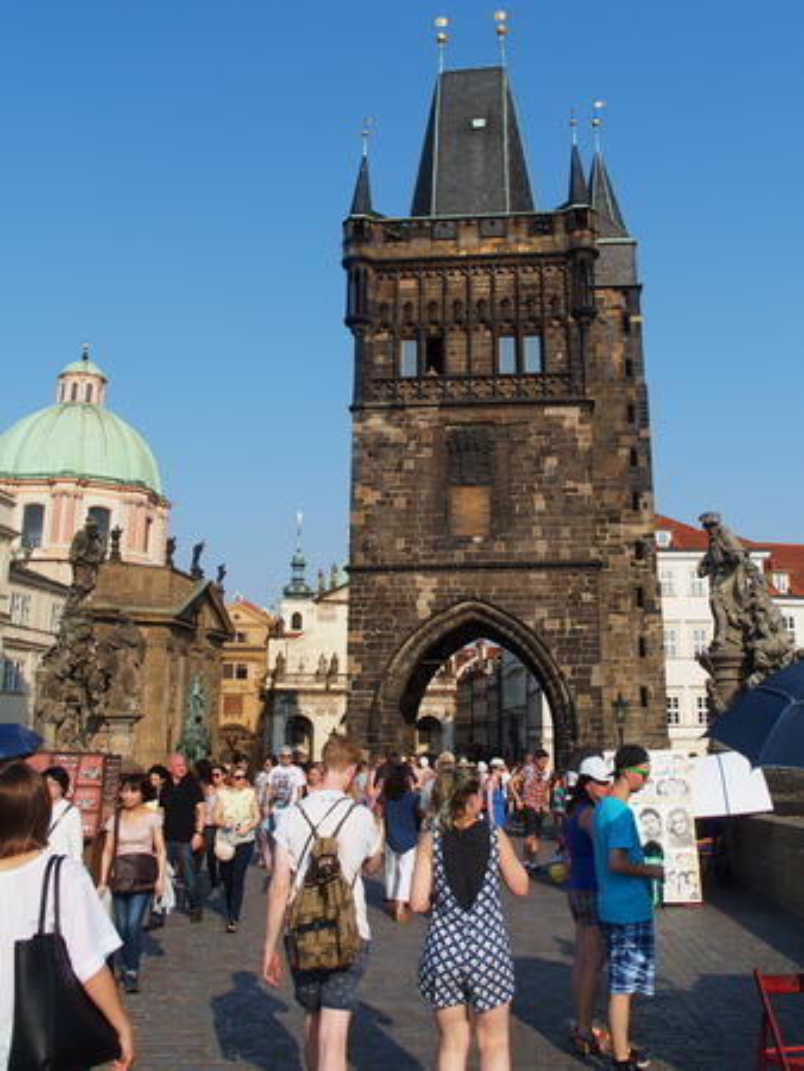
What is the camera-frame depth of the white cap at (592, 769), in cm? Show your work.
Edge pixels: (577, 771), (611, 771)
Real size across the line of sight ≈ 20.9 cm
Size in pixels = 611 − 577 = 34 px
Focal length ≈ 870 px
Distance = focal length × real size / size in pixels = 870 × 20.9 / 34 = 534.8 cm
